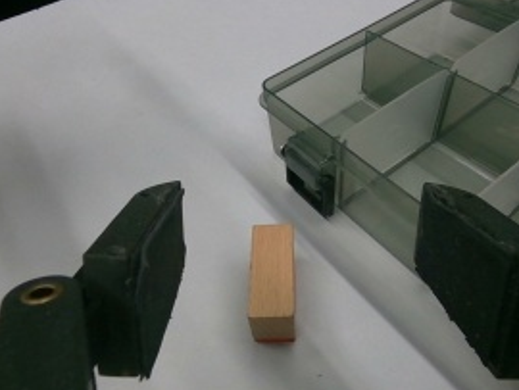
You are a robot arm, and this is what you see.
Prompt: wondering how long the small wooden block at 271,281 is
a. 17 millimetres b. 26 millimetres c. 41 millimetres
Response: c. 41 millimetres

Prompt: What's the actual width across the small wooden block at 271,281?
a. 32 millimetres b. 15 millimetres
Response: b. 15 millimetres

